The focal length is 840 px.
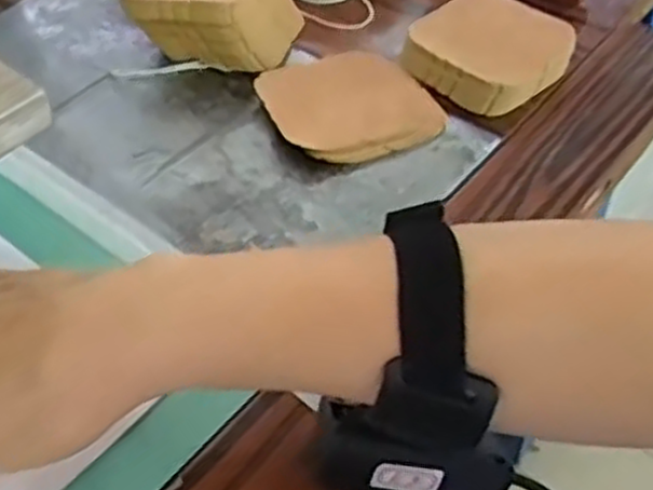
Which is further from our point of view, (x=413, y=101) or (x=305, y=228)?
(x=413, y=101)

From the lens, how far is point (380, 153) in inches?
18.54

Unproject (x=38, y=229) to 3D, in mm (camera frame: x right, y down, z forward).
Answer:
(-151, -8, 428)

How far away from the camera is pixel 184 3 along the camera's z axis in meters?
0.48

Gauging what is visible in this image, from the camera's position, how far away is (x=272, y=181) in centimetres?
45.7

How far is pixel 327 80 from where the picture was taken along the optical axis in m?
0.51

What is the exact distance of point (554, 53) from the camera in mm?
508

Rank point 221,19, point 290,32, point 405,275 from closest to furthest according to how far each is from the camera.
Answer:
point 405,275 < point 221,19 < point 290,32

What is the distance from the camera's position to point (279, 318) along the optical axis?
0.29 metres

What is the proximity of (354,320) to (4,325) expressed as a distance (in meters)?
0.13

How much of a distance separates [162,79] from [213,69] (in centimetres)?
3.3

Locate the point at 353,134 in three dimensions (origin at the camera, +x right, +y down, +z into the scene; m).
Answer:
(0.014, -0.063, 0.475)

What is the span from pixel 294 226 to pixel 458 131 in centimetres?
11.6

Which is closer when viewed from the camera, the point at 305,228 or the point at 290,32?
the point at 305,228

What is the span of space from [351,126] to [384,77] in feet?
0.18

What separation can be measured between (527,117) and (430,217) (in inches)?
8.33

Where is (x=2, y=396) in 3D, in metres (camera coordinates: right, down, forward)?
(-0.115, 0.054, 0.294)

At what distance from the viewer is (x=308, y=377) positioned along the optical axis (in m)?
0.29

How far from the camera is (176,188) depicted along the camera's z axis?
455 millimetres

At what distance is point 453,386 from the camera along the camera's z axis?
0.28 metres

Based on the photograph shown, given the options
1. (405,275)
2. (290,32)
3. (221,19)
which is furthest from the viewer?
(290,32)

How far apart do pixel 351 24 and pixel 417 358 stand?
33.5 cm

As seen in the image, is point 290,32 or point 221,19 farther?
point 290,32
